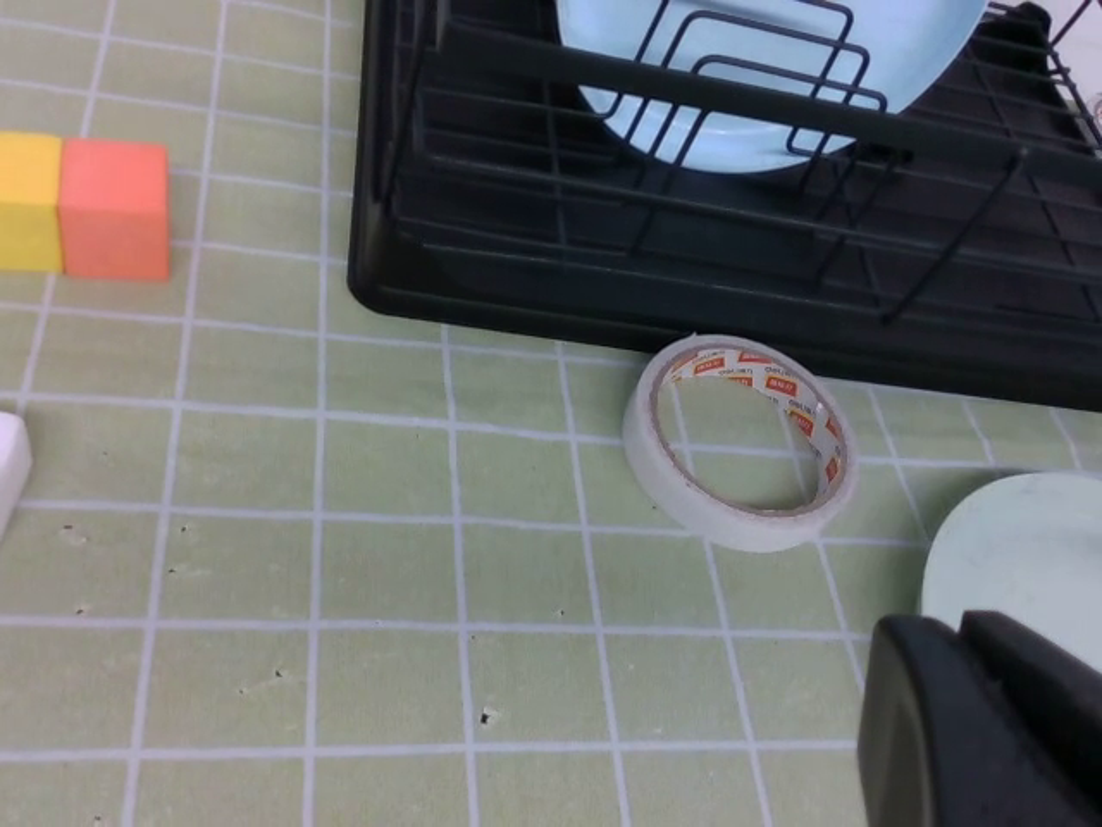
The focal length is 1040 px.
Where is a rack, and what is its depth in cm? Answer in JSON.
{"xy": [879, 248], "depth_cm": 50.8}
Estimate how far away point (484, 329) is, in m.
0.446
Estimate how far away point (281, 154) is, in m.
0.480
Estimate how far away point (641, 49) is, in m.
0.466
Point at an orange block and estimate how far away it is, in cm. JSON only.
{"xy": [112, 207], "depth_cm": 38.2}
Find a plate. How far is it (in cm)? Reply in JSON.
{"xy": [913, 38], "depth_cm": 47.6}
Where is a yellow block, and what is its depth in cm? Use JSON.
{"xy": [28, 155], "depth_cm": 38.5}
